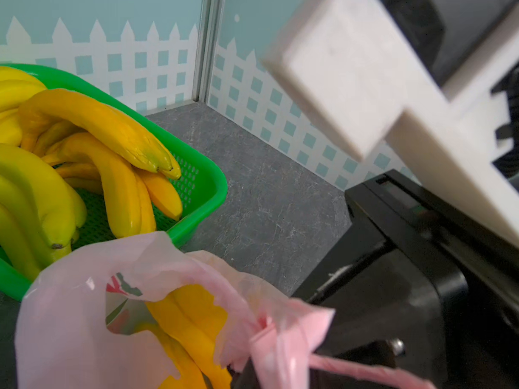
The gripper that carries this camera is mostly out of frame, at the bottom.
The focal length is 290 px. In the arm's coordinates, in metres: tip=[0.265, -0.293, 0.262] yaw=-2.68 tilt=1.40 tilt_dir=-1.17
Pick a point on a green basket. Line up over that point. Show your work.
Green basket: pixel (205, 189)
Spot straight below the gripper: (287, 384)
Offset right in the image ≈ -0.080 m
Offset up in the image ≈ 0.319 m
Image right, in the arm's axes = (cos(yaw), sin(yaw)) = (cos(-2.68), sin(-2.68)) = (-0.895, -0.445)
Image up, in the arm's axes = (-sin(yaw), cos(yaw)) = (0.445, -0.895)
Move = offset right × image right + offset up × image up = -0.080 × (-0.895, -0.445) + 0.319 × (0.445, -0.895) = (0.214, -0.250) m
Goal = tip + move = (0.265, -0.293) + (0.214, -0.250) = (0.479, -0.543) m
Distance to move = √(0.214² + (-0.250)²) = 0.329 m
Already lined up (within 0.02 m)? 0.329 ≥ 0.02, so no
